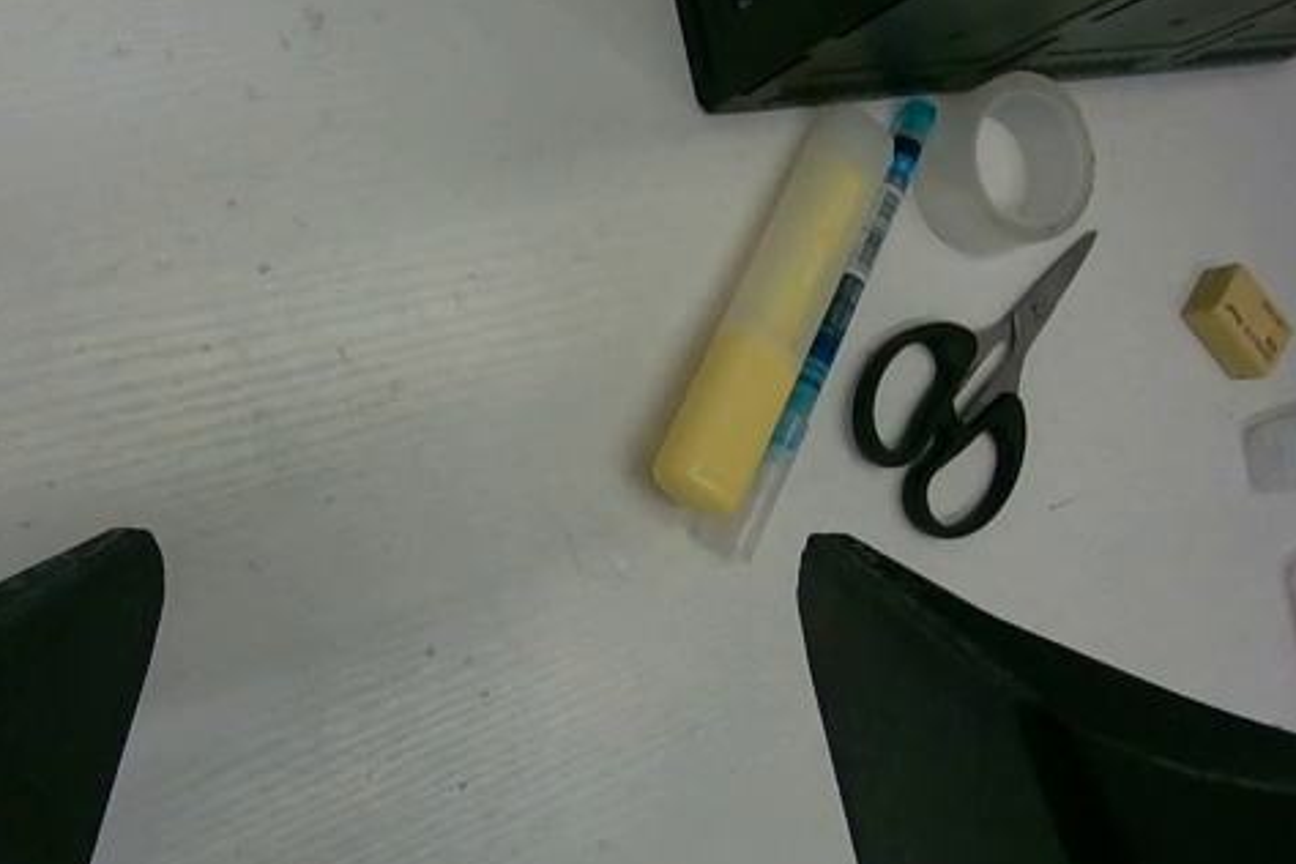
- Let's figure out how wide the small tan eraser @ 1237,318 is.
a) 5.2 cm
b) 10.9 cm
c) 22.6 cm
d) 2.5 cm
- d) 2.5 cm
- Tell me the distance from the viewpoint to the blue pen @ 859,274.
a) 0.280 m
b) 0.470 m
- a) 0.280 m
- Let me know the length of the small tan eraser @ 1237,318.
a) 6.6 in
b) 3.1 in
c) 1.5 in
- c) 1.5 in
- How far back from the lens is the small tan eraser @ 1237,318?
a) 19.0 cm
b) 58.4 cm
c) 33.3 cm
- c) 33.3 cm
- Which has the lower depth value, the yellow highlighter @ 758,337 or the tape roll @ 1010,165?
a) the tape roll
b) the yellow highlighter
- b) the yellow highlighter
